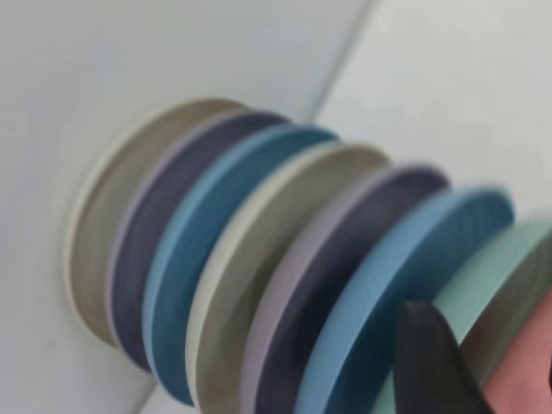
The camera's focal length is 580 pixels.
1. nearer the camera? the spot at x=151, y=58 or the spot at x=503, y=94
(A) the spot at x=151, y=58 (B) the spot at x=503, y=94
A
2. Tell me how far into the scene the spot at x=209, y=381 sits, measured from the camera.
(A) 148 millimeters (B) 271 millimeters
B
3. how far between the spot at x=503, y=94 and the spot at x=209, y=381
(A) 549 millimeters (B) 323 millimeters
B
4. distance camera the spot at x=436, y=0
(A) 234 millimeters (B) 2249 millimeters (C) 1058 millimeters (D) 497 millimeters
D
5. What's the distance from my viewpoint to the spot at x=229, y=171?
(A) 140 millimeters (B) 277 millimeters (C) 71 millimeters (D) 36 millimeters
B
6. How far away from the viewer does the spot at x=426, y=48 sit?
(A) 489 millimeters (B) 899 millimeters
A
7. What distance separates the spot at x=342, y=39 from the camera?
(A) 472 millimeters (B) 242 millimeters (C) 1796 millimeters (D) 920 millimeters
A
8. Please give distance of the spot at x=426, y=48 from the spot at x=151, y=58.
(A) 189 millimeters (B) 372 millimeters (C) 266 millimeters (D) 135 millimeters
C
